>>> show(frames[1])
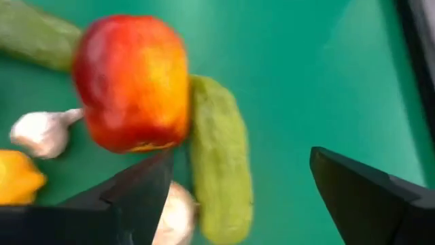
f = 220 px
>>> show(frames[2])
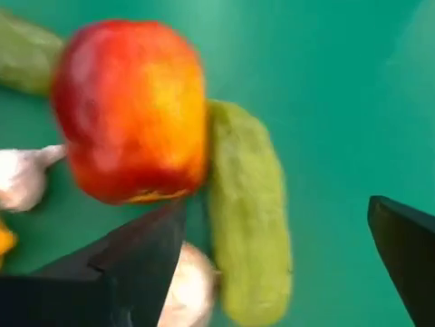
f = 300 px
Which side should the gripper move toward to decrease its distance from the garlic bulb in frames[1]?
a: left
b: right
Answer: a: left
